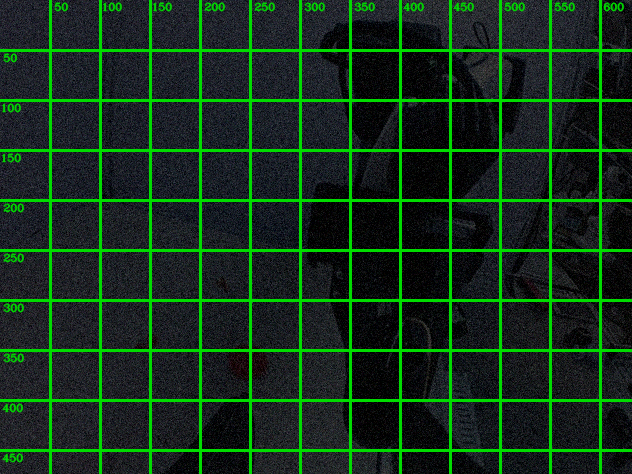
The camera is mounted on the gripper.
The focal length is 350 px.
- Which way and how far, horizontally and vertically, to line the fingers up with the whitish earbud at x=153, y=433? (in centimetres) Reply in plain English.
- To point right at the whitish earbud at x=153, y=433, I need to shift 17.1 cm to the left and 22.6 cm down.
